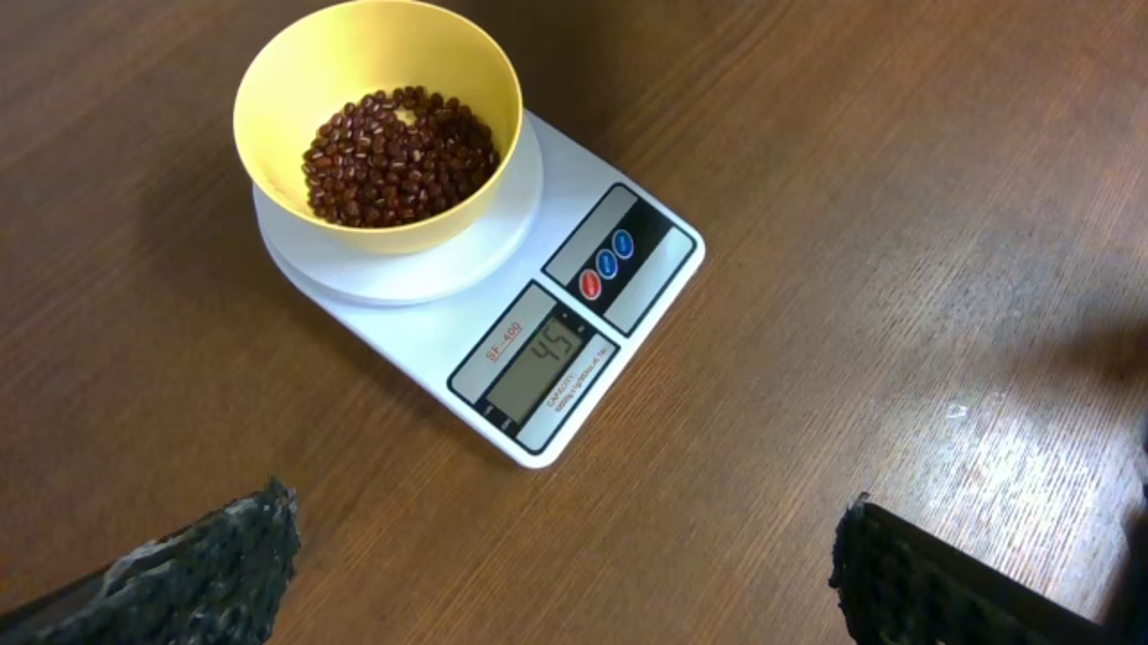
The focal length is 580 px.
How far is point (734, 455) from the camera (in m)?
0.292
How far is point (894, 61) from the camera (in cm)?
38.3
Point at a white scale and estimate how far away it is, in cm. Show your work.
Position in the image: (512, 314)
Edge pixels: (382, 355), (554, 129)
Apparent size = √((554 - 382)² + (355 - 129)²) = 284 px
Physical size ≈ 15.2 cm
Depth = focal length · physical size / apparent size = 580 · 15.2 / 284 = 31.0 cm
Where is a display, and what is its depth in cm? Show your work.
Position in the image: (547, 355)
Edge pixels: (502, 411), (567, 328)
Apparent size = √((567 - 502)² + (411 - 328)²) = 105 px
Physical size ≈ 5.1 cm
Depth = focal length · physical size / apparent size = 580 · 5.1 / 105 = 28.2 cm
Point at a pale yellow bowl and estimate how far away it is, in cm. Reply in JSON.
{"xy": [368, 45], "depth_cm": 27.8}
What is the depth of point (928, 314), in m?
0.325
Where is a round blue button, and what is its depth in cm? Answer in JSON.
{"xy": [623, 242], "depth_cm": 30.5}
